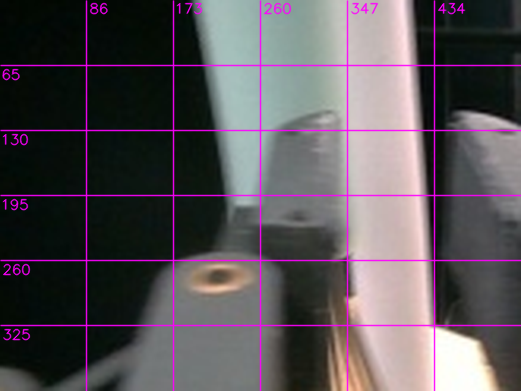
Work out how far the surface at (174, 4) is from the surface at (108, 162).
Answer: 0.32 m
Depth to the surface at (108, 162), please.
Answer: 1.29 m
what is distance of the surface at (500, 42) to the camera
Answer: 1.18 m
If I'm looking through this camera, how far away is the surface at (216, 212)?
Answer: 1.47 m
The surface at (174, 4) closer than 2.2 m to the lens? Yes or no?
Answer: yes
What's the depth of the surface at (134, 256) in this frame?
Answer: 1.37 m
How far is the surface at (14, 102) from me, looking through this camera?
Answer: 1.16 m
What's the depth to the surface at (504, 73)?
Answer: 1.43 m
